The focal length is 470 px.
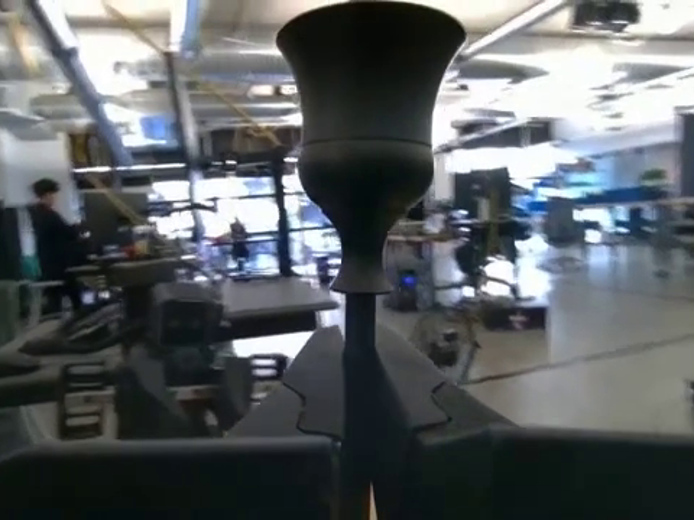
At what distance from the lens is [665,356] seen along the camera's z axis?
3375 mm

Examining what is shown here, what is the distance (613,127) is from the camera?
5.094 m

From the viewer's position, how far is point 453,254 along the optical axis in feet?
16.223

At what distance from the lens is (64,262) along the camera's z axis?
142.43 inches

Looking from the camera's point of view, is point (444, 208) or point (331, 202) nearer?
point (331, 202)

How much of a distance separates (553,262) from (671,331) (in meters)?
1.503

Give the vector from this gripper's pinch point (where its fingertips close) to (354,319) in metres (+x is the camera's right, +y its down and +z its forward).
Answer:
(0.001, -0.007, -0.011)

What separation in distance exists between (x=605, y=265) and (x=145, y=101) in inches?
198.60

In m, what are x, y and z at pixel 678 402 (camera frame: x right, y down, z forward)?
(1.773, 0.766, 2.677)

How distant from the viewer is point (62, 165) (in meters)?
4.474

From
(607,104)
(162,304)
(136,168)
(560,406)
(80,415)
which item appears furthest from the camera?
(607,104)

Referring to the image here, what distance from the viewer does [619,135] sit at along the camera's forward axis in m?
5.097

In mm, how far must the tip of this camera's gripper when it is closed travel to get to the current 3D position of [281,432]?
51

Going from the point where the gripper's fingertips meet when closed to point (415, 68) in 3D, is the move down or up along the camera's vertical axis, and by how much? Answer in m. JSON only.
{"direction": "up", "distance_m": 0.055}

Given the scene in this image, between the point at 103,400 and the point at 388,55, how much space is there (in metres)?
0.338

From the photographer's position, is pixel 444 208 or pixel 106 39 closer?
pixel 106 39

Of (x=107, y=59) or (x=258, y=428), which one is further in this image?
(x=107, y=59)

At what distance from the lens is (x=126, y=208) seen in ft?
11.653

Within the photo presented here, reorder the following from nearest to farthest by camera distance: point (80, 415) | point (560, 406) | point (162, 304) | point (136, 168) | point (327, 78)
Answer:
point (327, 78) < point (80, 415) < point (162, 304) < point (560, 406) < point (136, 168)

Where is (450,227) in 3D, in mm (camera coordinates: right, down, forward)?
(1031, -329, 4883)

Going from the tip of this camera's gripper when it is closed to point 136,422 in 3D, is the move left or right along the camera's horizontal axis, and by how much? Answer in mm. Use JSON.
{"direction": "left", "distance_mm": 149}

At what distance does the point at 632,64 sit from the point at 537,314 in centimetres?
285.5

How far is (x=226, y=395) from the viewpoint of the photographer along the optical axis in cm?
34.2

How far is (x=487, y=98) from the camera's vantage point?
5.102 metres

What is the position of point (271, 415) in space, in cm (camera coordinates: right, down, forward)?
(-1.1, 2.1, 6.4)

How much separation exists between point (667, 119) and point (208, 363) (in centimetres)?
595.4

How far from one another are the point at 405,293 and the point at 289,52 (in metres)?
4.957
